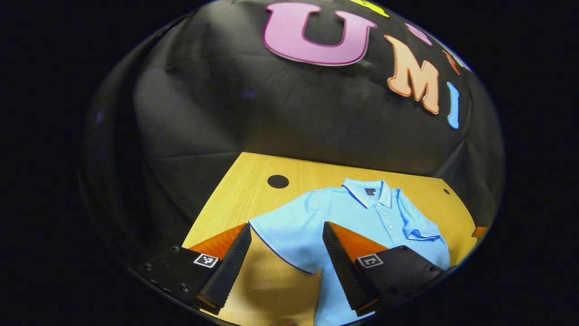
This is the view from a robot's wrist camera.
Determine whether the surface at column 386, row 226 is located at a distance greater than 11 centimeters from the camera.
yes

Determine whether the surface at column 366, row 187 is located at a distance greater than 55 centimeters from the camera.
no

Determine whether the surface at column 411, row 203 is located at a distance greater than 20 centimeters from the camera.
yes

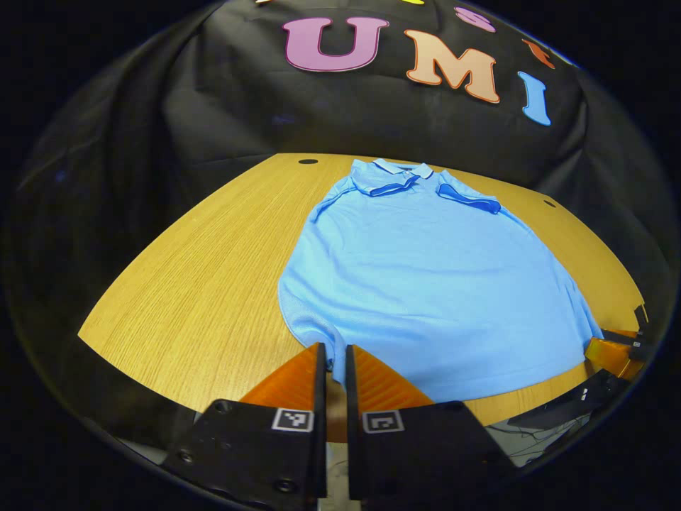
Determine whether the surface at column 266, row 162 is located at a distance greater than 91 centimeters from the camera.
no

Determine whether the surface at column 333, row 239 is located at a distance greater than 10 centimeters from the camera.
yes

Determine whether the surface at column 335, row 167 is located at a distance greater than 20 centimeters from the camera.
yes

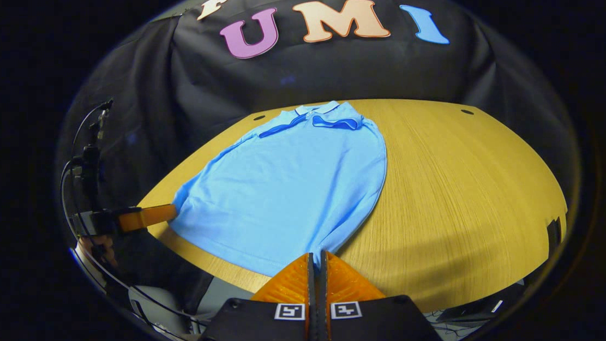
Determine whether the surface at column 262, row 112 is located at a distance greater than 60 centimeters from the camera.
yes

Determine whether the surface at column 224, row 181 is located at a distance greater than 78 centimeters from the camera.
no

Determine whether the surface at column 321, row 108 is located at a distance greater than 30 centimeters from the camera.
yes

